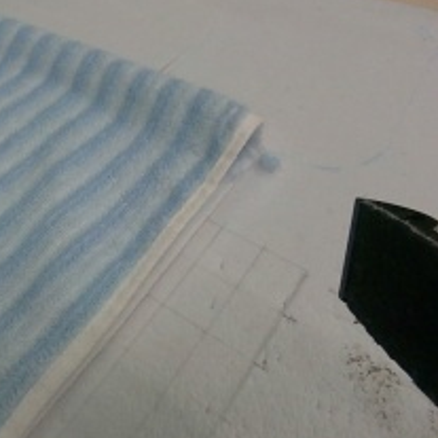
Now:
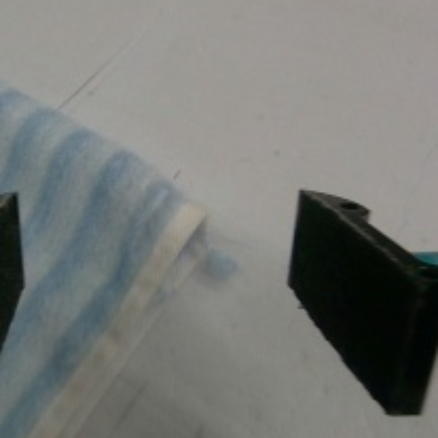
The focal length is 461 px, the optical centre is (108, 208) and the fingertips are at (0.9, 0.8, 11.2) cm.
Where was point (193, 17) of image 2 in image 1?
[237, 31]
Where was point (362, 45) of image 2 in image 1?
[354, 49]
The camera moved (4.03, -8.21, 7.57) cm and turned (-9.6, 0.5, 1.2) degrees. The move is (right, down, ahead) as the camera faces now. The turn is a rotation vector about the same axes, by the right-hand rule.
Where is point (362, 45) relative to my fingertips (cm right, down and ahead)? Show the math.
Same point in image 1: (354, 49)
Lens distortion: small
Corrected for the turn = (354, 49) rotated by (9.6, -0.5, -1.2) degrees = (363, -48)
Shift in y = -48 - 45 = -93 px
Pixels from centre = -48 - 208 = -256 px
Depth = (focal length * move down - pixels from centre * move ahead) / shift = (461 * (-8.21) - (-256) * 7.57) / (-93) = (-3784.81 - (-1937.92)) / (-93) = -1846.89 / (-93) = 19.9 cm
Right of the camera ~ 11.2 cm
Down from the camera ~ -7.1 cm
From the fingertips = (right, down, depth) - fingertips = (11.2, -7.1, 19.9) - (0.9, 0.8, 11.2) = (10.3, -7.9, 8.7) cm
If I closed now, would that point be between the fingertips? no
